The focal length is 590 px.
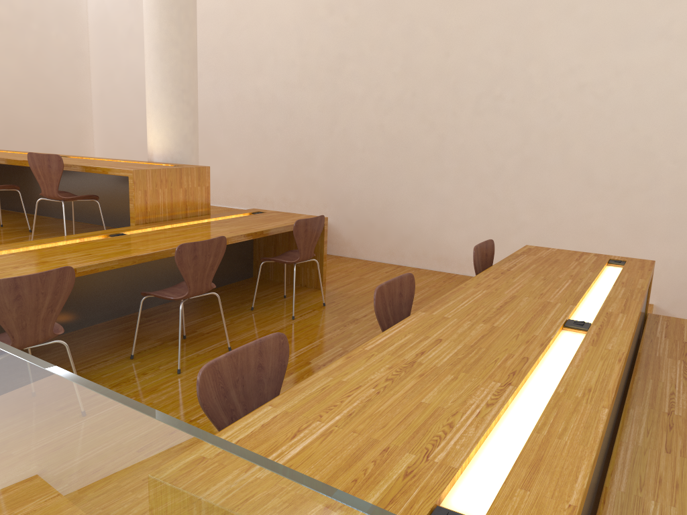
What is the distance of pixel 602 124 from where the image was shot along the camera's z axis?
4.85 m

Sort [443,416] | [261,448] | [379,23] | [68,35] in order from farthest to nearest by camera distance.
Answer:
[68,35]
[379,23]
[443,416]
[261,448]

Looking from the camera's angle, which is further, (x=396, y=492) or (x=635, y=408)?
(x=635, y=408)

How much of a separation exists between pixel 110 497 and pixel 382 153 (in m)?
4.99

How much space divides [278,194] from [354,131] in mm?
1172

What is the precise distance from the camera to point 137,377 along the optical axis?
121 inches

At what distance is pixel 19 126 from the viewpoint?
703 centimetres

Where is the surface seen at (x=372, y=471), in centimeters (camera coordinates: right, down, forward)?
(6, 44, 123)

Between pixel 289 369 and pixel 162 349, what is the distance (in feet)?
2.61

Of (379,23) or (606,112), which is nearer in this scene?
(606,112)

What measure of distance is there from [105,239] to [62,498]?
249 centimetres

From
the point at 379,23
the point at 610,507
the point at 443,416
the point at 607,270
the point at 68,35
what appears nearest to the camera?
the point at 443,416

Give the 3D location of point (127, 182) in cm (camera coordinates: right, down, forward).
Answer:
(-186, -65, 513)

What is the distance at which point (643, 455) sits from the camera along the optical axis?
1937mm

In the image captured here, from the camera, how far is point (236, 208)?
22.7ft

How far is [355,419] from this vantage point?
57.0 inches

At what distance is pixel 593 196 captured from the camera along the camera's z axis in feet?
16.3

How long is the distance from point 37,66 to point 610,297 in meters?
7.04

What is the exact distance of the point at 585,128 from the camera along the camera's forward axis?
4.92 meters

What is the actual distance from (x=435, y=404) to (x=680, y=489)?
33.1 inches

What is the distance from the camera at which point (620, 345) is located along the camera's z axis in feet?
6.72

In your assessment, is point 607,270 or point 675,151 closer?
point 607,270

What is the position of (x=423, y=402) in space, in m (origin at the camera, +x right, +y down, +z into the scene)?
(0.21, 0.38, 1.56)
